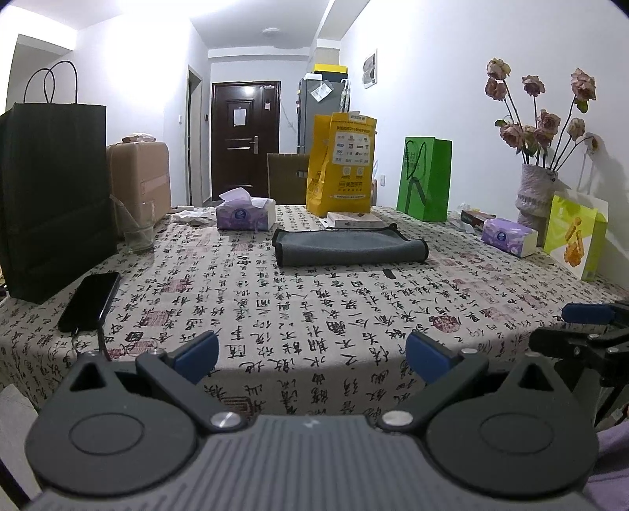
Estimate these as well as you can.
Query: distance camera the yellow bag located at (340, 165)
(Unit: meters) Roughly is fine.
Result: 0.78 meters
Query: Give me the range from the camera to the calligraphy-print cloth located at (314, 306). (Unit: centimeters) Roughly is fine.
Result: 38 centimeters
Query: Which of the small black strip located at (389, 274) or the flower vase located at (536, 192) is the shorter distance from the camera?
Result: the small black strip
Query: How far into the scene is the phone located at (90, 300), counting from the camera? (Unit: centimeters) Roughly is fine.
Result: 33 centimeters
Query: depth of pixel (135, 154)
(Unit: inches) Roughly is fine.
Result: 21 inches
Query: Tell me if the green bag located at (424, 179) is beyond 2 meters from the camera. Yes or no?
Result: no
